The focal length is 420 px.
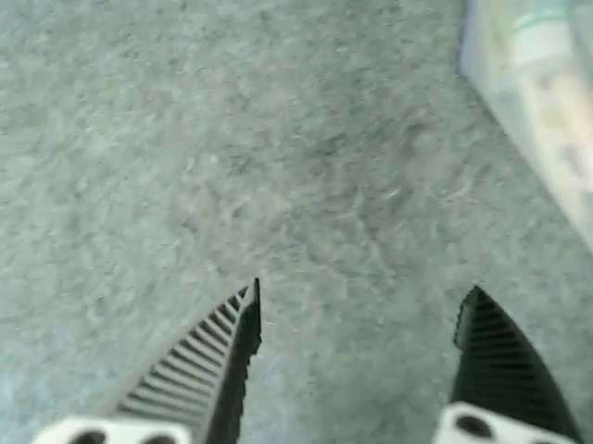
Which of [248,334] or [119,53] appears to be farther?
[119,53]

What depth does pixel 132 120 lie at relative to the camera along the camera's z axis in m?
0.27

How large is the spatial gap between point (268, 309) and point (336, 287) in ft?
0.15

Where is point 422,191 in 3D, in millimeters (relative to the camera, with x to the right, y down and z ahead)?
(78, -19, 255)

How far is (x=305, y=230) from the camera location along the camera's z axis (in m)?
0.26

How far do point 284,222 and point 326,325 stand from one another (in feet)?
0.22

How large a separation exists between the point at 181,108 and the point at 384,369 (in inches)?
8.08

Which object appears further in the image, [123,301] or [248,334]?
[123,301]

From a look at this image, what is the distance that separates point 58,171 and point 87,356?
11.9 centimetres

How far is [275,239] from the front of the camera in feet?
0.85

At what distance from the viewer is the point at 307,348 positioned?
256 millimetres

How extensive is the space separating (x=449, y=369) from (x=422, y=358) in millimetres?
17

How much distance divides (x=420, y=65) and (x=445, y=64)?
1.5cm

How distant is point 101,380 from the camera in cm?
26.1

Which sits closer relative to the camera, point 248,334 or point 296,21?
point 248,334

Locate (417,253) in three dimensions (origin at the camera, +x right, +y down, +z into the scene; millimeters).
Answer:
(74, 19, 254)

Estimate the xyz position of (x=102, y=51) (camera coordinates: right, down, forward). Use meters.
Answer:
(-0.125, -0.111, 0.271)

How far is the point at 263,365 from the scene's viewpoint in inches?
10.11

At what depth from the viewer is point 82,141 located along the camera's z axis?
0.884 ft

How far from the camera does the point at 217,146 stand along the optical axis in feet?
0.87

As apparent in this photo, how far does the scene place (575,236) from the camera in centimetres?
25.0
